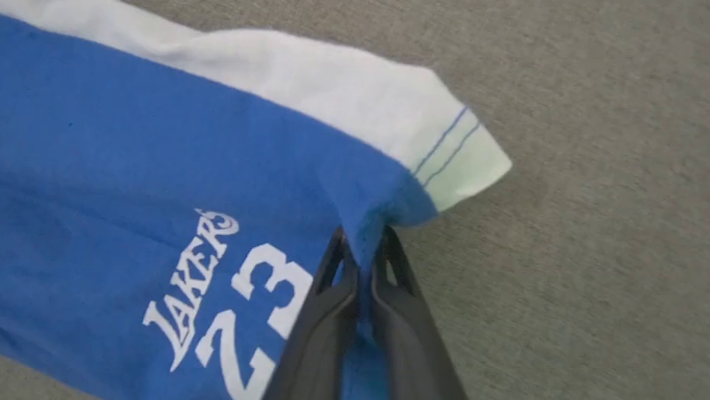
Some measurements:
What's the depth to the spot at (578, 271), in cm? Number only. 14.6
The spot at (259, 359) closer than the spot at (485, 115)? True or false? True.
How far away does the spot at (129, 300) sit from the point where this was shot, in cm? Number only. 13.9
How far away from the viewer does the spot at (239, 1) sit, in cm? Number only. 16.2
